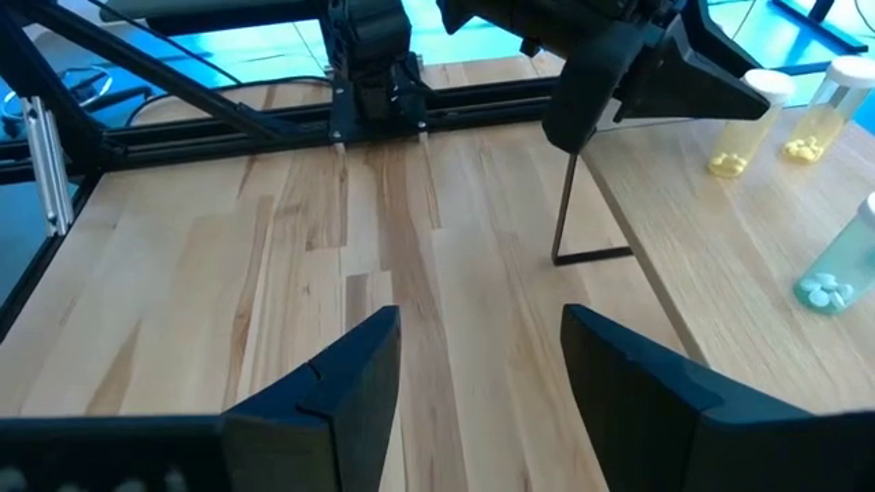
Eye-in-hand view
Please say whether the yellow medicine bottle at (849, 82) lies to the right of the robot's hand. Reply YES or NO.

YES

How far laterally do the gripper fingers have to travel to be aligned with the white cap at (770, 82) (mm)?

About 182 mm to the right.

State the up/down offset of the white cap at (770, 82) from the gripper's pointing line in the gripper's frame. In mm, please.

It's 55 mm up.

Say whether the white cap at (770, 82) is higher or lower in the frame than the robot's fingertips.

In the frame, the white cap at (770, 82) appears higher than the robot's fingertips.

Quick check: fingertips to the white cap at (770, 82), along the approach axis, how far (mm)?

185 mm along the approach axis.

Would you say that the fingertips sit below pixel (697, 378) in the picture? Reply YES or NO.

NO.

